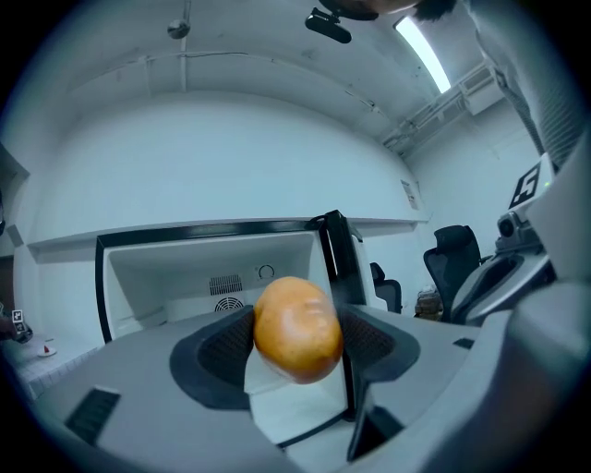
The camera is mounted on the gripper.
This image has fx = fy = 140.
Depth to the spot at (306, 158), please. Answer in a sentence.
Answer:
The camera sees the spot at (306, 158) at a depth of 1263 millimetres.
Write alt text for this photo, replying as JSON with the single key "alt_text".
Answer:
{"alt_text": "Fisheye view of a gripper holding a rounded orange-brown item before an open box-like appliance"}
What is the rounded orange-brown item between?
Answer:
It is between the two dark jaws of the gripper.
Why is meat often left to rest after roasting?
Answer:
Resting helps the meat keep more of its juices when it is cut.
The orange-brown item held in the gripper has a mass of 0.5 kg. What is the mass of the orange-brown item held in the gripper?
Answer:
0.5 kg
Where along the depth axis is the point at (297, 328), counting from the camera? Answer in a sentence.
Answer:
The distance from the camera to the point at (297, 328) is 63 millimetres.
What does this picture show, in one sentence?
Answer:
A gripper holds a rounded orange-brown item in front of an open white-lined compartment in a white-walled room with office chairs.
